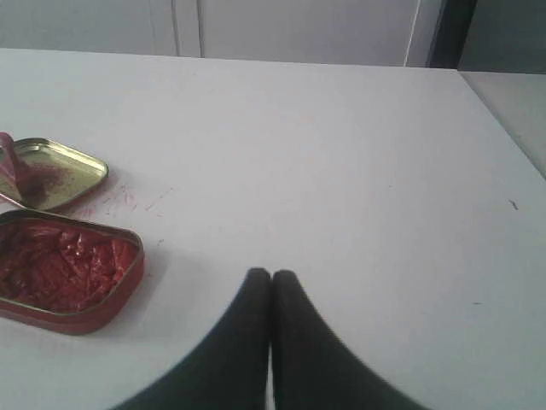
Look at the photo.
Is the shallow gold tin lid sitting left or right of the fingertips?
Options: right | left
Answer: left
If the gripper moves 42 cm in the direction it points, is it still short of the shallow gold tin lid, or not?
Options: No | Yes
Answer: No
